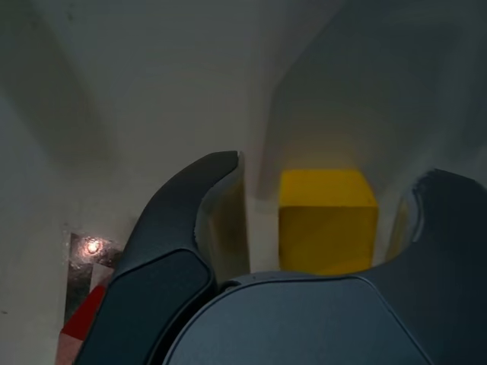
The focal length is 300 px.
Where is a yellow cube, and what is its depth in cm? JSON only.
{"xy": [327, 220], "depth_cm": 12.4}
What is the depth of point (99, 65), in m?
0.15
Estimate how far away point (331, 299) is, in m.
0.06
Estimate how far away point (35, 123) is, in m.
0.17
